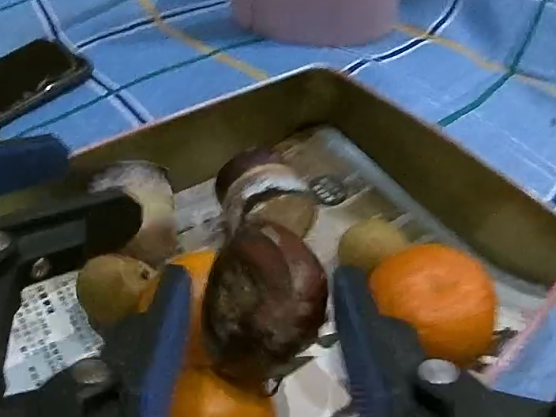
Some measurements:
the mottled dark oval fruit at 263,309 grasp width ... 3.1 centimeters
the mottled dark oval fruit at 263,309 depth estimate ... 10.9 centimeters
